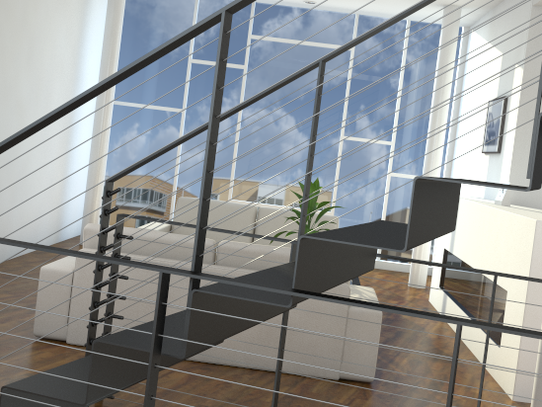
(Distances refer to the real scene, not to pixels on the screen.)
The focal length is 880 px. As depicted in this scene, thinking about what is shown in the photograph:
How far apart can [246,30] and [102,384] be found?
655cm

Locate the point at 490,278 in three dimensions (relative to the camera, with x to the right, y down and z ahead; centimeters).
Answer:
(120, 41, 481)

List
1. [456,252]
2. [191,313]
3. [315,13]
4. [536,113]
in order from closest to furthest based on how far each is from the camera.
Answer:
[536,113] < [191,313] < [456,252] < [315,13]

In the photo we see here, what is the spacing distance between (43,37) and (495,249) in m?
3.64

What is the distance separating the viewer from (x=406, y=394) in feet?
12.9

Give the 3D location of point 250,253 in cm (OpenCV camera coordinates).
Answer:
(-10, 23, 408)

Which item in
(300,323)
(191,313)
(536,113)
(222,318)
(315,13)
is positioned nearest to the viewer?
(536,113)

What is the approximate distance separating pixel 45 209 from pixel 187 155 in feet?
6.09

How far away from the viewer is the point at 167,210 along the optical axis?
857 cm

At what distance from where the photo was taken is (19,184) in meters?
6.31

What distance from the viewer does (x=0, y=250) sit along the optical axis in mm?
6104

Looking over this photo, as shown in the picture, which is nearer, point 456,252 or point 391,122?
point 456,252

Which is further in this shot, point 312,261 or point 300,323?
point 300,323

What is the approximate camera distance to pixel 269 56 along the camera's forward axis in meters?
8.44

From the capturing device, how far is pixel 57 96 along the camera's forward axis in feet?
22.8

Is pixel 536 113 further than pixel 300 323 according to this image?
No

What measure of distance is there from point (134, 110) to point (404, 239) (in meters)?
6.59

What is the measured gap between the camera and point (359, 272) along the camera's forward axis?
105 inches

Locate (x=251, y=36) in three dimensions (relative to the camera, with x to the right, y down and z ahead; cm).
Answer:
(-19, -162, 841)

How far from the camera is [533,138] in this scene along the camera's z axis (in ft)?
6.01

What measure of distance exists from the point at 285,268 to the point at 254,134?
19.4ft

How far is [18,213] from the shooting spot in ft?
20.9

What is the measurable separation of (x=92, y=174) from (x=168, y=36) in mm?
1758
